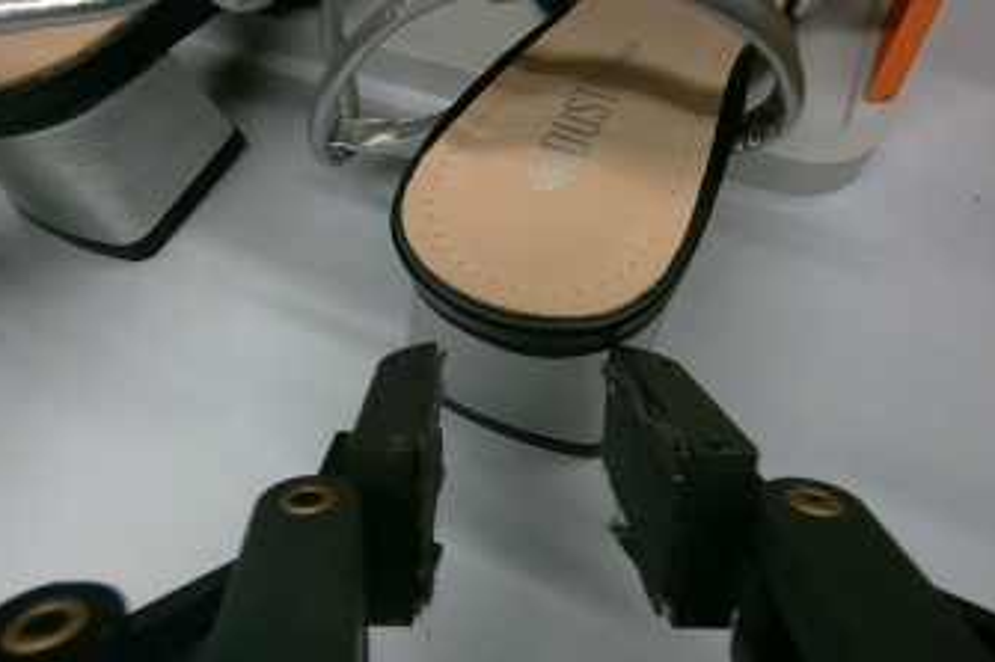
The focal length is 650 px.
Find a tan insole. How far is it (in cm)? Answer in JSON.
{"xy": [550, 197], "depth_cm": 11.2}
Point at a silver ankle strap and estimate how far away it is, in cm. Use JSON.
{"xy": [346, 135], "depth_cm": 17.5}
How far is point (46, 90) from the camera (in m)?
0.133
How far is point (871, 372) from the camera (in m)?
0.149
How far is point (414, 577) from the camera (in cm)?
7.4
